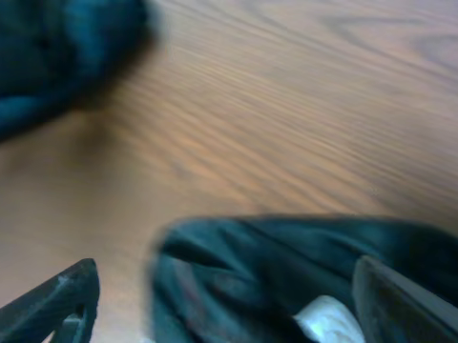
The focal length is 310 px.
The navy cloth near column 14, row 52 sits twenty-six centimetres from the camera.
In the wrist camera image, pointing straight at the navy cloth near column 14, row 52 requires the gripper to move up.
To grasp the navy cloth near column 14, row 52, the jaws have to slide left.
